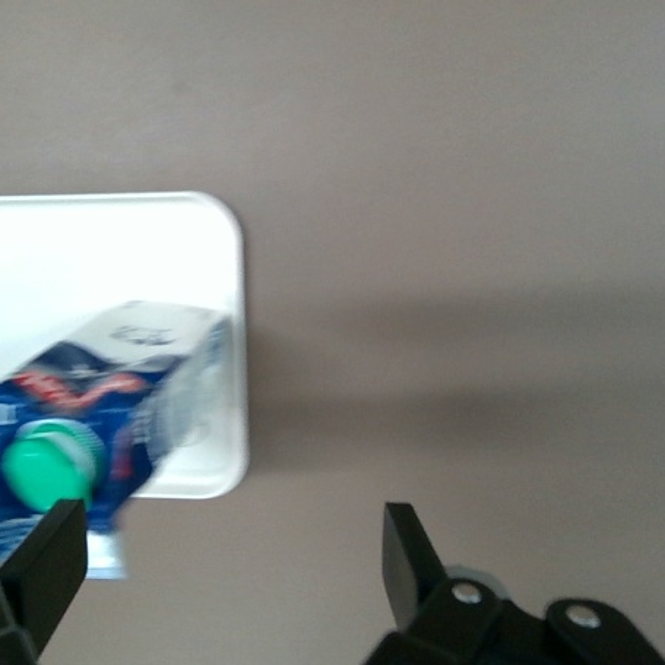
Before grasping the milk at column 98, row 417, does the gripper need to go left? yes
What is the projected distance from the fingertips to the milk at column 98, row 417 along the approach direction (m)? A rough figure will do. 0.07 m
